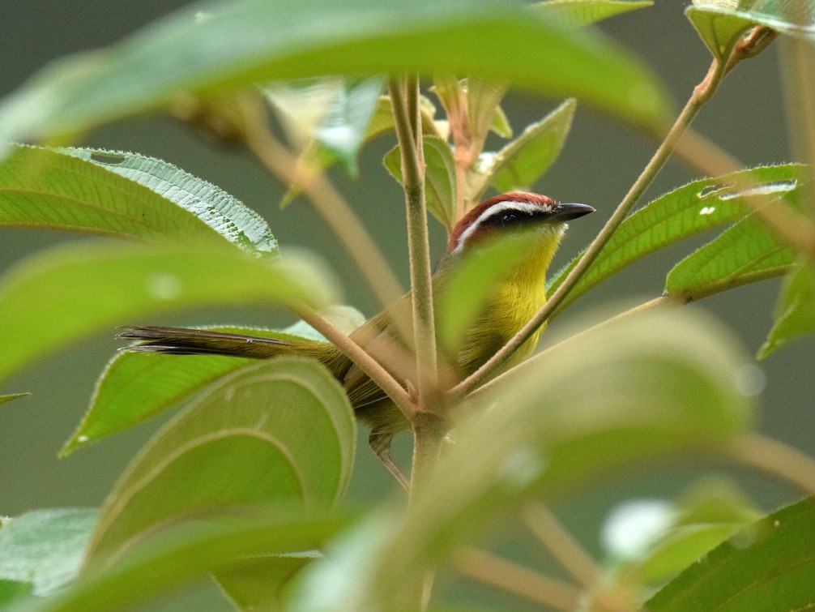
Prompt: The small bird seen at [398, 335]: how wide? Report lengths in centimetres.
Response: ~4.6 cm

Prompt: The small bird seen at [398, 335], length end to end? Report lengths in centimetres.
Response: ~12.0 cm

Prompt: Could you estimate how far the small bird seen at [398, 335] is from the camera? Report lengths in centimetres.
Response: ~36.2 cm

